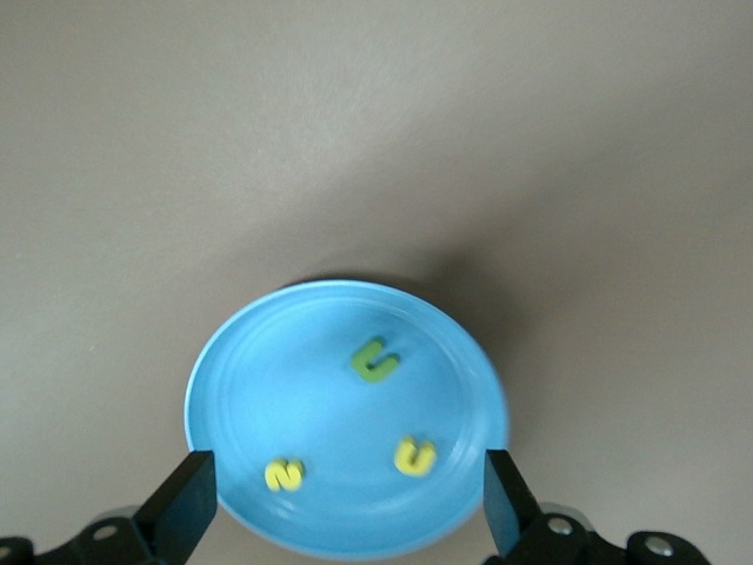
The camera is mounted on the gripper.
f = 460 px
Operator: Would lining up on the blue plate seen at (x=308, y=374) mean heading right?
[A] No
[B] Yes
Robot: [A] No
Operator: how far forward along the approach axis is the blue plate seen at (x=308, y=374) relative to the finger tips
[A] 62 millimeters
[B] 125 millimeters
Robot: [B] 125 millimeters
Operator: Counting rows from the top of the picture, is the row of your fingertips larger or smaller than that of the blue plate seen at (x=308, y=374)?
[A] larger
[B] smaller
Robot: [A] larger
